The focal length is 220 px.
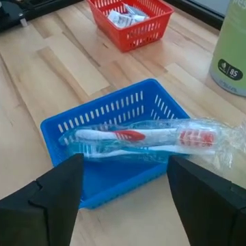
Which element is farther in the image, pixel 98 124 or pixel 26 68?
pixel 26 68

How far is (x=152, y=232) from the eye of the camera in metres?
0.230

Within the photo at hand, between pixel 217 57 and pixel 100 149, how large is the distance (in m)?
0.225

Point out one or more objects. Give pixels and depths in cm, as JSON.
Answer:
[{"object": "blue basket", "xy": [118, 119], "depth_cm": 30.3}, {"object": "wrapped toothbrush", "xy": [156, 137], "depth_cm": 21.5}]

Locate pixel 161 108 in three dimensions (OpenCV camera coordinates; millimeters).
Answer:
(49, -18, 289)

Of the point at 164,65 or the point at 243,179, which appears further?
the point at 164,65

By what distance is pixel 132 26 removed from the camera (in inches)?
14.71

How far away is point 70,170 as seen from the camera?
83 mm

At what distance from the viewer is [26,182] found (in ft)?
0.881

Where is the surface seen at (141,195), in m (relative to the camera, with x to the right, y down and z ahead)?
(0.021, 0.082, 0.255)

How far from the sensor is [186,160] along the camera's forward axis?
0.322 feet

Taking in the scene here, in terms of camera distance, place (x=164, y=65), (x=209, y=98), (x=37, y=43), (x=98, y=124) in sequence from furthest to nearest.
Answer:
(x=37, y=43)
(x=164, y=65)
(x=209, y=98)
(x=98, y=124)

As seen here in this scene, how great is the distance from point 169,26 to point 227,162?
0.353 m

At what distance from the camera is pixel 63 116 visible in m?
0.260

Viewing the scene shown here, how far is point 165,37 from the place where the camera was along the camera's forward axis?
1.446 feet

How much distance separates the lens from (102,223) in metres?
0.237

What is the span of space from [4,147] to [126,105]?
18.0 centimetres

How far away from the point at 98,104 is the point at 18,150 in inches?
5.19
